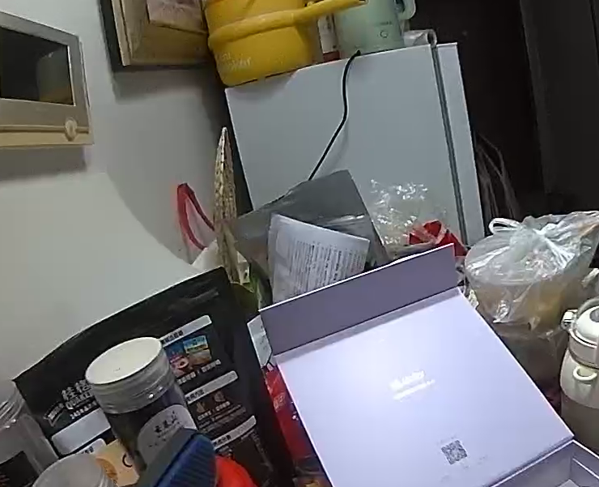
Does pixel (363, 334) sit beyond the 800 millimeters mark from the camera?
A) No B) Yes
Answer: A
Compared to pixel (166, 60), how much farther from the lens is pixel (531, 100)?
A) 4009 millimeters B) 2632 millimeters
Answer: B
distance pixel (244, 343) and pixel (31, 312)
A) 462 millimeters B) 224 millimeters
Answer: B
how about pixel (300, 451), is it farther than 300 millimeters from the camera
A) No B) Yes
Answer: B
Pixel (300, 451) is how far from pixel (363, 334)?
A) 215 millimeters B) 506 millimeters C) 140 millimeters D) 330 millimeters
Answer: C
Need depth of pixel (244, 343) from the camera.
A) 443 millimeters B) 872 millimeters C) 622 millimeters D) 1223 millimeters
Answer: A
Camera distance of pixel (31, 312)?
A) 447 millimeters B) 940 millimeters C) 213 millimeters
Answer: A
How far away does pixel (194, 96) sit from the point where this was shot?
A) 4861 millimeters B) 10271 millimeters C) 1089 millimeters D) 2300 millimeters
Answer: C
